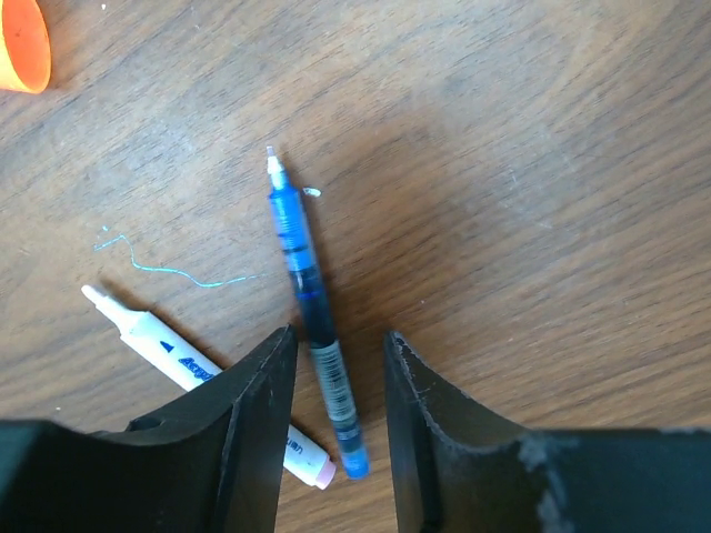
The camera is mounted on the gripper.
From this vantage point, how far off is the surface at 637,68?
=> Its depth is about 11.8 cm.
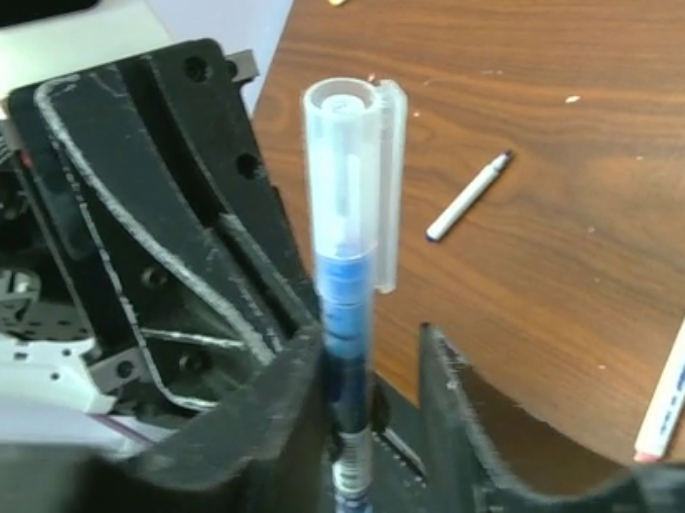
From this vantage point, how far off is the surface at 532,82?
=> Its depth is about 42.9 cm.
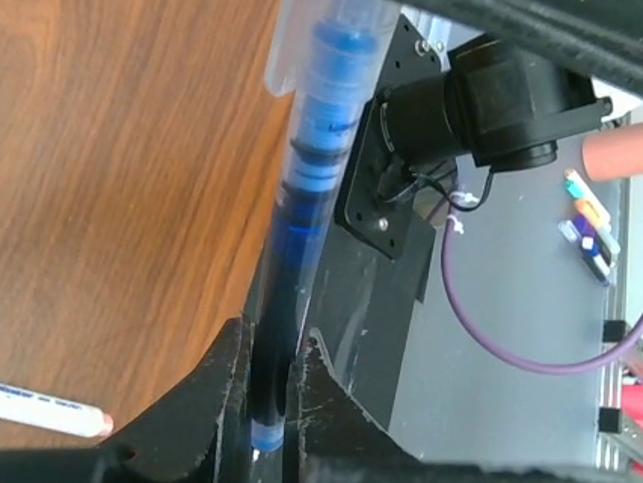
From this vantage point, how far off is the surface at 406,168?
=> Its depth is about 44.0 cm.
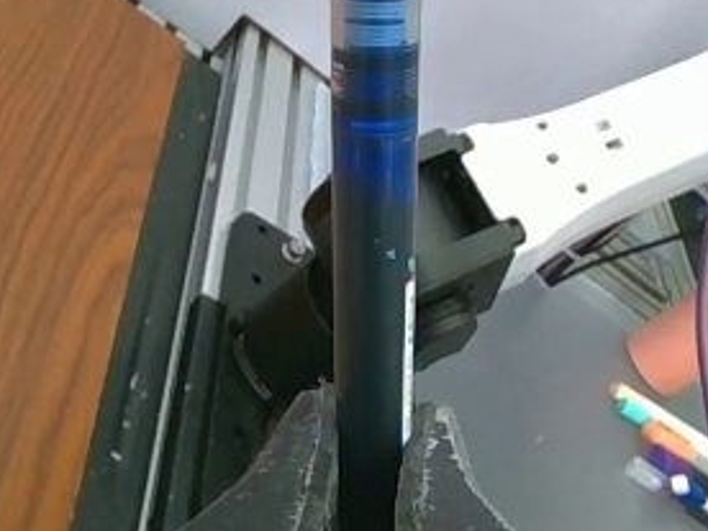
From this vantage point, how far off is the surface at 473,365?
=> Its depth is about 64.6 cm.
